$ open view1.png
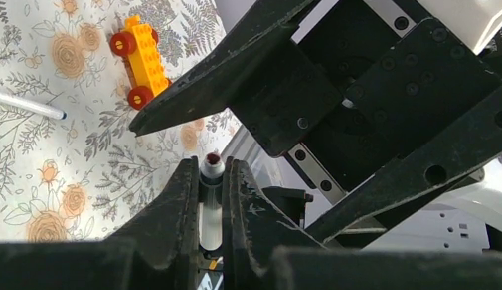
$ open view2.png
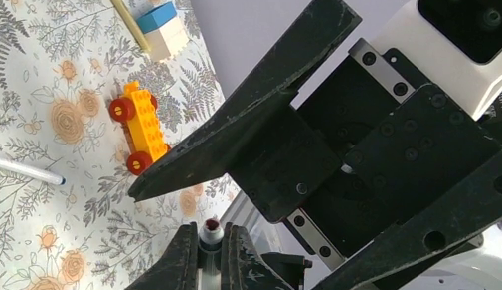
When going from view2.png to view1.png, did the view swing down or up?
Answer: down
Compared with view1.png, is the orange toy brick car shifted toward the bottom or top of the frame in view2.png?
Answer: bottom
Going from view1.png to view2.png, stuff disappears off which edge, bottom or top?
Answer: bottom
